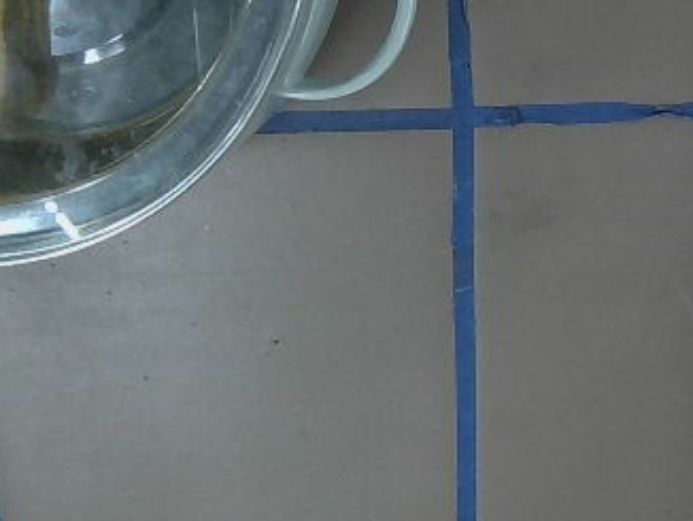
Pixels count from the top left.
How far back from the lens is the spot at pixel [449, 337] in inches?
19.1 inches

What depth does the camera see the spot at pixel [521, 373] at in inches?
19.2 inches

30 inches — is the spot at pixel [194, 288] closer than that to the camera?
yes

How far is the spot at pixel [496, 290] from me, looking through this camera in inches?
18.7 inches

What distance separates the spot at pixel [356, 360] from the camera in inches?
19.4 inches

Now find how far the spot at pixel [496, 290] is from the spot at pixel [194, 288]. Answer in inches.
5.7 inches

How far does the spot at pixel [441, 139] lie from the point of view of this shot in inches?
17.8 inches

